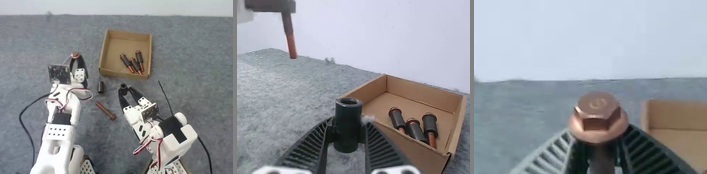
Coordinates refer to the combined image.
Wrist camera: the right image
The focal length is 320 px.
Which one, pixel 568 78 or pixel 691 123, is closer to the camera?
pixel 691 123

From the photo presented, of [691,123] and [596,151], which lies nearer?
[596,151]

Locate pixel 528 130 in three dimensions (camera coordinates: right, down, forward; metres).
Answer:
(-0.067, 0.048, 0.354)

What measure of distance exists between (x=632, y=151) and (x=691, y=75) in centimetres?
36.6

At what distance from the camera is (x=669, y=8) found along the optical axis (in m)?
0.385

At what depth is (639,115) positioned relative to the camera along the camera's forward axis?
37.2 cm

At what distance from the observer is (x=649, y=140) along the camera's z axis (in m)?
0.105

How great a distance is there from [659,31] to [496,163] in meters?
0.246

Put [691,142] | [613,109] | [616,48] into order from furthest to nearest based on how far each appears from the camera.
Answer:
[616,48] > [691,142] > [613,109]

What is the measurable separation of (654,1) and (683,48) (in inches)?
3.18

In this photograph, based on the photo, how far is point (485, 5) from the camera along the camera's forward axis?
0.379m

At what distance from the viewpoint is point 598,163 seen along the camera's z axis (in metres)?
0.119

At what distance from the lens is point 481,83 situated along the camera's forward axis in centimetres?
42.9

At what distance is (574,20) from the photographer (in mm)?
392

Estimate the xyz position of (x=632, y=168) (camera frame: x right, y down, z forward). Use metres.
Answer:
(0.013, 0.025, 0.097)

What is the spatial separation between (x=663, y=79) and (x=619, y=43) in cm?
8.4

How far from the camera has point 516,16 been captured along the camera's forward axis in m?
0.387
